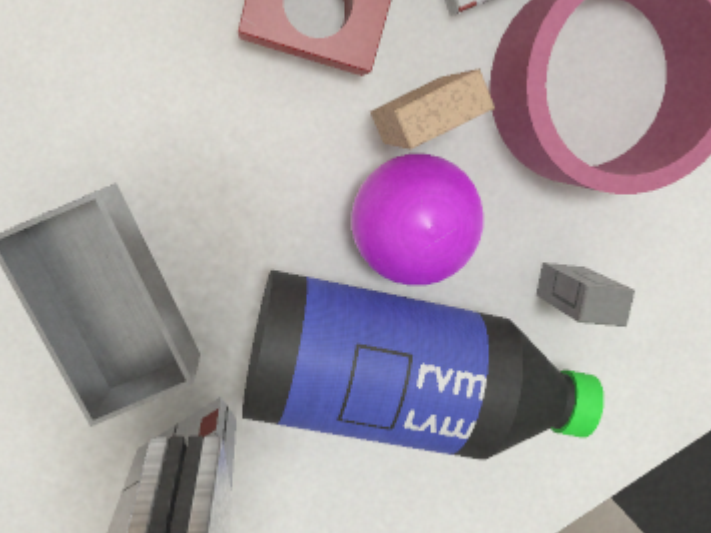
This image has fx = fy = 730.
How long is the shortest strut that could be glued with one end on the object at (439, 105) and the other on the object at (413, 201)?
0.005 m
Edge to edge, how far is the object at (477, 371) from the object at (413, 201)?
0.006 m
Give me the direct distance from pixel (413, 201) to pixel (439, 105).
0.038 m
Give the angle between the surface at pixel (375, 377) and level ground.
9 deg
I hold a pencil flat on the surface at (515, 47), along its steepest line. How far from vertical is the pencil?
0 deg
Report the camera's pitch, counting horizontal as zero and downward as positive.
76 deg
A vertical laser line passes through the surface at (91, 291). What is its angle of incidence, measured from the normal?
0 deg
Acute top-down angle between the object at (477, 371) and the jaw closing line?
15 deg
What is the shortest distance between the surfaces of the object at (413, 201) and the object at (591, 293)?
0.045 m
